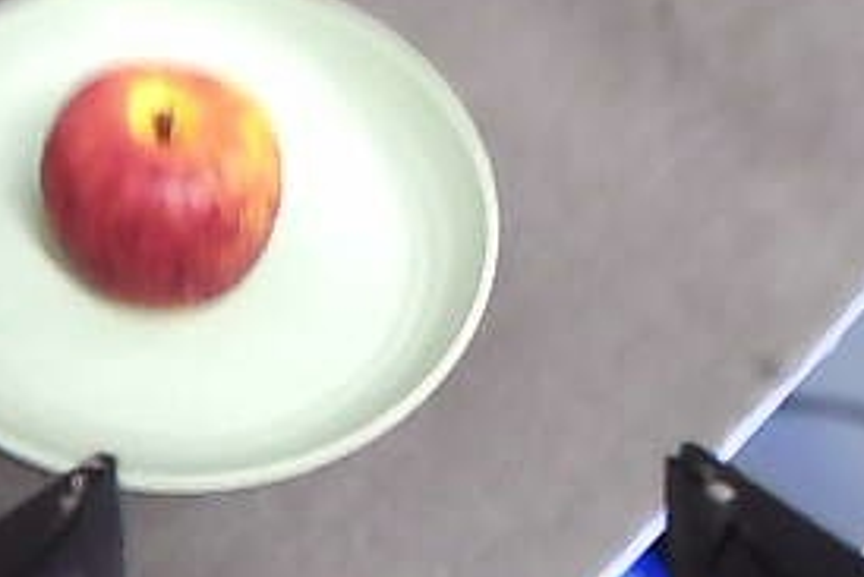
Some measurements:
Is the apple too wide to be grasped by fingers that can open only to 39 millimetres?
yes

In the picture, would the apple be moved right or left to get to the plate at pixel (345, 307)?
right

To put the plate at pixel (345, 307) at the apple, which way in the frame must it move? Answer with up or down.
up

